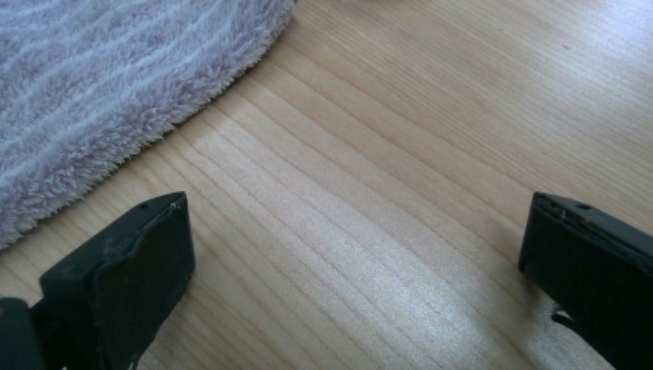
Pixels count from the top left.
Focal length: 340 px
Prompt: Find the distance between the spot at (536,105) and the spot at (40,272). (in mm) Tell me briefly.
Response: Close to 173 millimeters.

Prompt: If I drew a straight line from the spot at (65,116) to the spot at (157,119), how long would it be? (in mm) Tell me briefly.
Response: My estimate is 27 millimeters.

Prompt: Give a pixel on the towel, and its distance along the optical axis in mm. If it isn't there, say "absent".
Response: (116,85), 111 millimeters

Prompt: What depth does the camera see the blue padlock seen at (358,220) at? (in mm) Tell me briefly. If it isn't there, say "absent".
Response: absent

